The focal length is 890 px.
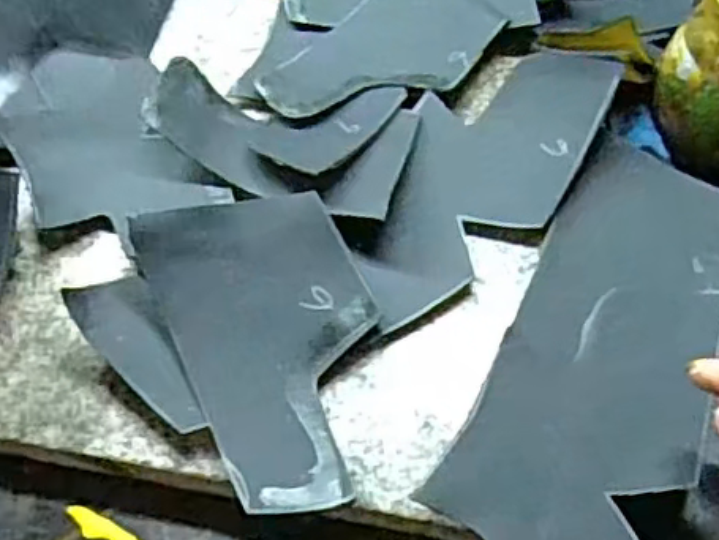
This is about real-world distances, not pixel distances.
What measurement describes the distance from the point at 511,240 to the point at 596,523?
12.6 cm

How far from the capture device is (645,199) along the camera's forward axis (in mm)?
393

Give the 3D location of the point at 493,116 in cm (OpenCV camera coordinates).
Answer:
(6.4, -7.3, 41.7)

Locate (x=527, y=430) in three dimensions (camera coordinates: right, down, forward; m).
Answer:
(0.064, 0.061, 0.340)

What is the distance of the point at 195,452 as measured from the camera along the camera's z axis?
1.142ft

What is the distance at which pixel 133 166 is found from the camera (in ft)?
1.379

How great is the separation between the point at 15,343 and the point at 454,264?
18.7 centimetres

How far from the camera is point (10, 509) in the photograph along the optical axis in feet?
1.186

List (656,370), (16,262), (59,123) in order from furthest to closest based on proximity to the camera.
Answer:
1. (59,123)
2. (16,262)
3. (656,370)

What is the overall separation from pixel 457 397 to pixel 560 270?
73mm

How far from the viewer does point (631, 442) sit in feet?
1.110

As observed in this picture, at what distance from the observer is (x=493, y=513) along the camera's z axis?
0.319 m

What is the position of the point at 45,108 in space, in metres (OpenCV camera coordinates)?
(-0.154, -0.079, 0.439)

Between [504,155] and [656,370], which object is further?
[504,155]

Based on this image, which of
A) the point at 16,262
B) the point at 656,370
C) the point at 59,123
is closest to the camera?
the point at 656,370

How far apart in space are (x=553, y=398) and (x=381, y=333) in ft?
0.240

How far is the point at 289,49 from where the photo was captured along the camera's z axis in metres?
0.461

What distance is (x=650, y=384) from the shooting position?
349mm

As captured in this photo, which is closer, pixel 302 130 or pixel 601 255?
pixel 601 255

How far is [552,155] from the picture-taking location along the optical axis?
0.400 meters

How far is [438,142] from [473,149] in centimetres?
1.7

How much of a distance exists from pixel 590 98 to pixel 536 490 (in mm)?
178
